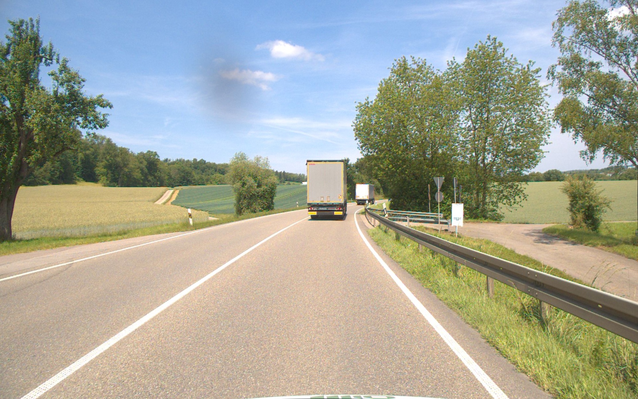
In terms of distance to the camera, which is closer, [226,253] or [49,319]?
[49,319]

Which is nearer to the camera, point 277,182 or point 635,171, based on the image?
point 635,171

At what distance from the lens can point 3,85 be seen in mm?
27983

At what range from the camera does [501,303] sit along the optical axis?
23.5ft

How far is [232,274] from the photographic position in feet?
35.6

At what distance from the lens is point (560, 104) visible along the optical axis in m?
26.7

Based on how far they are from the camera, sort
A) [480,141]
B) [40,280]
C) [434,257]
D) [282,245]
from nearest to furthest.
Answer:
[40,280], [434,257], [282,245], [480,141]

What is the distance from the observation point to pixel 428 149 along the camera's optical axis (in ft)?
157

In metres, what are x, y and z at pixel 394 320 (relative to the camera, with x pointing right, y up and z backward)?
(0.90, -1.51, -6.88)

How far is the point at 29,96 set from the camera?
79.2 feet

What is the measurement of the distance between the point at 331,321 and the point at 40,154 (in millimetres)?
23232

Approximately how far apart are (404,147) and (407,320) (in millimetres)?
40470

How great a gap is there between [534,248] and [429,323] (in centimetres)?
2266

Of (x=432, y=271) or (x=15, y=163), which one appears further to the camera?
(x=15, y=163)

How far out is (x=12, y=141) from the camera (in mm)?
27642

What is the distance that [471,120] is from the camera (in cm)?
5063

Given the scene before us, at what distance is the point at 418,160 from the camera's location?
1831 inches

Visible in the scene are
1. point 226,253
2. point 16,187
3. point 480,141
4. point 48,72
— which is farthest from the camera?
point 480,141

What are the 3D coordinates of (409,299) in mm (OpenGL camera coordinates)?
(1320, -1513, -8279)

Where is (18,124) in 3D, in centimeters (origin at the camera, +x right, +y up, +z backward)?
(-1657, 368, -2905)

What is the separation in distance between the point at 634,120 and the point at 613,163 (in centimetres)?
334

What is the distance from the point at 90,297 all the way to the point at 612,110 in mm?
28834

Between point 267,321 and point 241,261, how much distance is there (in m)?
6.33
